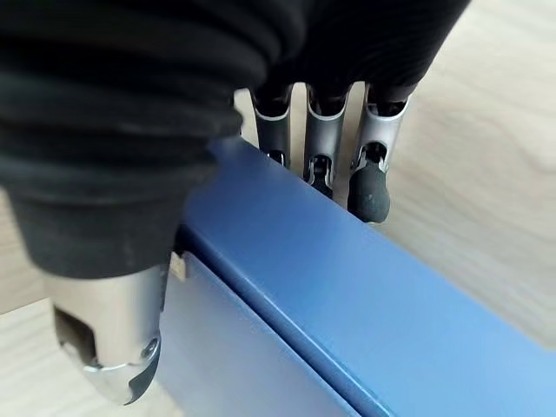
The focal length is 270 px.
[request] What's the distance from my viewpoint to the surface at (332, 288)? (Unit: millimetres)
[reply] Roughly 79 millimetres
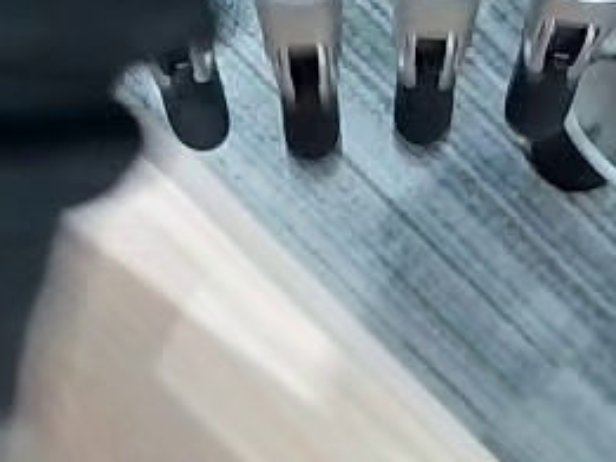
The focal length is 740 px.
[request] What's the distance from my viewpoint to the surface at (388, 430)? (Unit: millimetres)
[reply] Roughly 466 millimetres
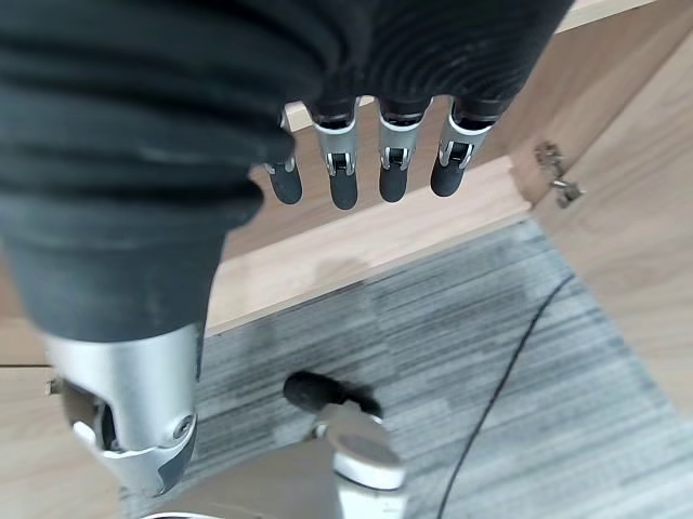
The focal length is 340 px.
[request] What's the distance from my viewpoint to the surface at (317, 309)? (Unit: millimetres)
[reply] Roughly 683 millimetres
